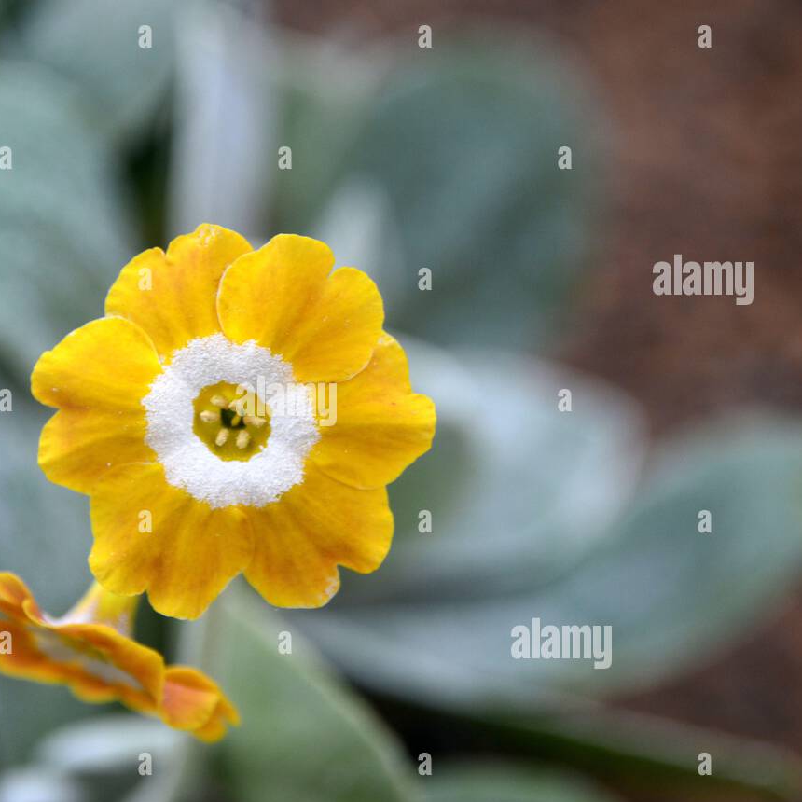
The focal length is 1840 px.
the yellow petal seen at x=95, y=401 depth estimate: 4.5 inches
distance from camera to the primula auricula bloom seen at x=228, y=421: 4.9 inches
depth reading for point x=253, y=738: 7.2 inches
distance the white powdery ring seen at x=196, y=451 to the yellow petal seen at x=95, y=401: 0.3 inches
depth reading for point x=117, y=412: 4.6 inches
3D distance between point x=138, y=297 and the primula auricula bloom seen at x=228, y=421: 0.5 inches
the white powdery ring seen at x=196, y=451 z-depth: 4.7 inches
